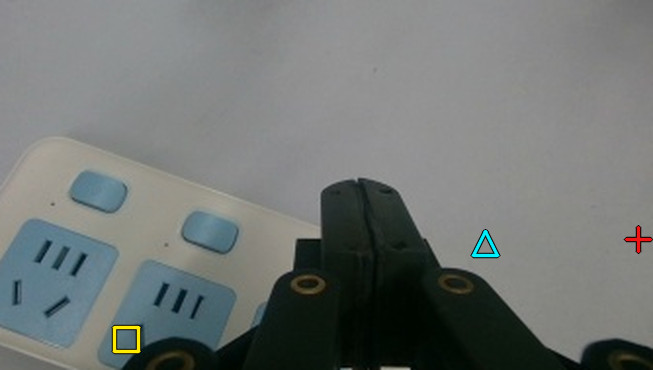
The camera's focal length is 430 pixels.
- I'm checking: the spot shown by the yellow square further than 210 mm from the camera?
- No
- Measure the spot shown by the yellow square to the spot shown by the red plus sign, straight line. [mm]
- 225 mm
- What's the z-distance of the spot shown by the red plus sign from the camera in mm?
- 204 mm
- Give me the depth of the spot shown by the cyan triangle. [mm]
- 193 mm
